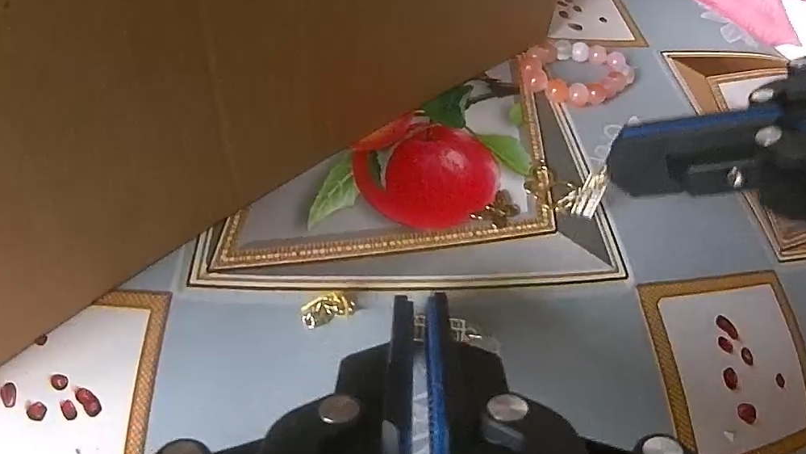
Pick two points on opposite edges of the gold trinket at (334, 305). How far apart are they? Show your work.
Real size ≈ 1.5 cm
Opposite edges: (301, 317), (354, 298)
Size in pixels = √((354 − 301)² + (317 − 298)²) = 56 px
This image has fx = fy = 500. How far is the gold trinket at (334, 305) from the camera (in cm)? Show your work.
Depth = focal length × real size / size in pixels = 500 × 1.5 / 56 = 13.4 cm
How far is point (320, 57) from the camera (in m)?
0.13
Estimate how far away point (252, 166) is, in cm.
14.0
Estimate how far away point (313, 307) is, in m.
0.13
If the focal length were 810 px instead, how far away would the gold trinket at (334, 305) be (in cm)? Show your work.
Depth = focal length × real size / size in pixels = 810 × 1.5 / 56 = 21.7 cm
